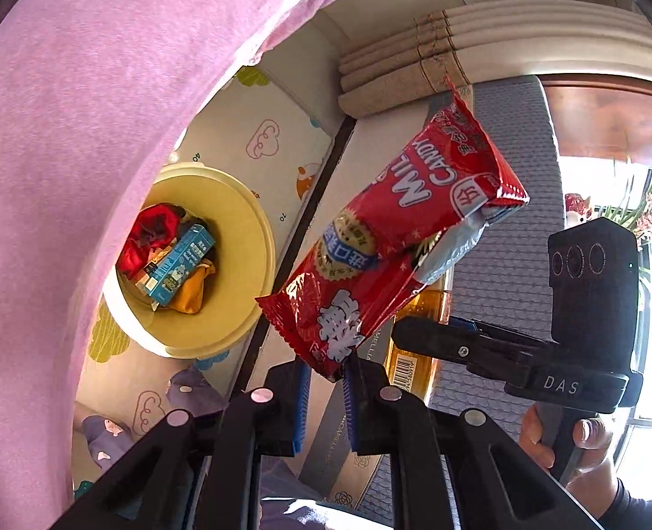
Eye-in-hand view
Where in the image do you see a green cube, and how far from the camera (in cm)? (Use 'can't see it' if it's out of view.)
can't see it
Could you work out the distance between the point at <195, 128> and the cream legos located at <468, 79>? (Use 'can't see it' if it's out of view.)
can't see it
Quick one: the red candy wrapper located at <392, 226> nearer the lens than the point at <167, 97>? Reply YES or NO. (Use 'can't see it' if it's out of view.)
YES
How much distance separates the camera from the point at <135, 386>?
Maybe 50.3 centimeters.
